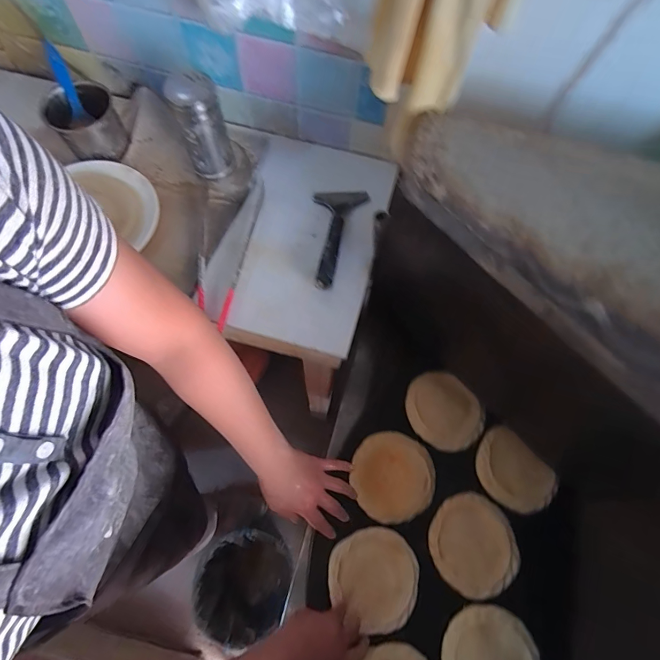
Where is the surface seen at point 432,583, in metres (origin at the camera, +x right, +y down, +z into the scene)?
(0.185, 0.458, 0.702)

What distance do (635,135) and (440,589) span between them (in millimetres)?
803

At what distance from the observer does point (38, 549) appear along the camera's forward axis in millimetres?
226

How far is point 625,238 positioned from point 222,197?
608 mm

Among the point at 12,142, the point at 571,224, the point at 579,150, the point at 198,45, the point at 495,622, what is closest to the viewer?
the point at 12,142

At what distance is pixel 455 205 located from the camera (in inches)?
17.53

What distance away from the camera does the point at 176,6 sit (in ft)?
2.004

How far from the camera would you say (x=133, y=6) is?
2.074 ft

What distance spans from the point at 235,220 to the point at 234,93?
242 mm

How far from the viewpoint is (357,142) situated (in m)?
0.738

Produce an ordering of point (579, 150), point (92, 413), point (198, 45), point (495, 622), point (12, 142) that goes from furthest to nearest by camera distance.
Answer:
1. point (198, 45)
2. point (495, 622)
3. point (579, 150)
4. point (92, 413)
5. point (12, 142)

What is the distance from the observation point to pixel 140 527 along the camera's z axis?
0.563m

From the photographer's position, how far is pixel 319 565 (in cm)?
63.8

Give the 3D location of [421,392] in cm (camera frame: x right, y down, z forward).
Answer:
(15.3, 10.4, 64.7)

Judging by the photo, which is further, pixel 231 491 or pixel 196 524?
pixel 231 491

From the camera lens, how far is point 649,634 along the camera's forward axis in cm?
47.5

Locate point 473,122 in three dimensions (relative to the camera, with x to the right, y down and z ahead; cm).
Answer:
(18.7, -27.2, 50.9)

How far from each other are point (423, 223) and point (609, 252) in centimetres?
20.0

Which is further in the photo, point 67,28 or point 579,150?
point 67,28

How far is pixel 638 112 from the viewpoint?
1.807 ft

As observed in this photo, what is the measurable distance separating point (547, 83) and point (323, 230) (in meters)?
0.394

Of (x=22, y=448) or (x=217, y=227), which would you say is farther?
(x=217, y=227)

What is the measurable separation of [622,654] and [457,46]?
770 millimetres
